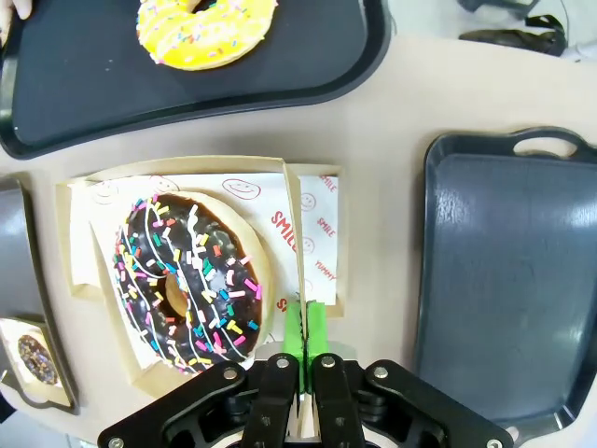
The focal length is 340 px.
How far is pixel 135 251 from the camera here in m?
0.142

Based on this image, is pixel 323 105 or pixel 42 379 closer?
pixel 323 105

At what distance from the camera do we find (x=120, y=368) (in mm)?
397

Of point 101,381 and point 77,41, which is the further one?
point 101,381

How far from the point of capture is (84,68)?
0.307 m

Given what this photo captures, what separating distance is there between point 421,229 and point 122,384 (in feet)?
1.447

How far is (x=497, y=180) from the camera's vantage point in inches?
11.66

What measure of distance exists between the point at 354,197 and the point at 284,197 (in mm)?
186

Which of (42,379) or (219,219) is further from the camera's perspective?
(42,379)

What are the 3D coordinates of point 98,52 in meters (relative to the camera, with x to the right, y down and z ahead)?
(-0.235, -0.205, 0.300)

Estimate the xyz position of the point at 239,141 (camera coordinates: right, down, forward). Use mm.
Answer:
(-61, -86, 314)

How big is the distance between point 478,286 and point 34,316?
0.613 meters

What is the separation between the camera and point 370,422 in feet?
0.308

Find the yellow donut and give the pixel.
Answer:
(206, 28)

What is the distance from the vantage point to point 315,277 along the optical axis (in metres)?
0.317

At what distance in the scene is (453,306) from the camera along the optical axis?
12.82 inches

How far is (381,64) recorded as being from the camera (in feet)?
0.928

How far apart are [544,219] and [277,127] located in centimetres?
29.4
